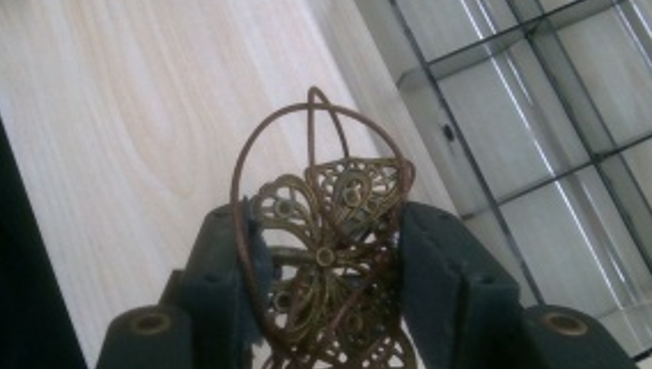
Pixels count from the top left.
For this image, determine the depth of the surface at x=492, y=3. Reply in plain English. The range from the camera to the surface at x=492, y=3 is 23.1 cm.
What's farther from the viewpoint: the surface at x=164, y=335 or the surface at x=630, y=35? Reply in plain English. Given the surface at x=164, y=335 and the surface at x=630, y=35, the farther one from the lens is the surface at x=630, y=35.
i need the depth for the surface at x=109, y=170
Reply in plain English. The surface at x=109, y=170 appears at a camera distance of 20.4 cm.
How far back from the lens is the surface at x=363, y=72? Reply in plain English. Relative to the camera, the surface at x=363, y=72 sits at a depth of 22.0 cm.
I want to know how far the surface at x=81, y=104 is from the pale wooden table near x=141, y=104. Reply in plain English. A string stretched from the surface at x=81, y=104 to the pale wooden table near x=141, y=104 would measure 2.6 cm.
What distance is the pale wooden table near x=141, y=104 from the camera at? Reply in plain English. The pale wooden table near x=141, y=104 is at a depth of 21.0 cm.
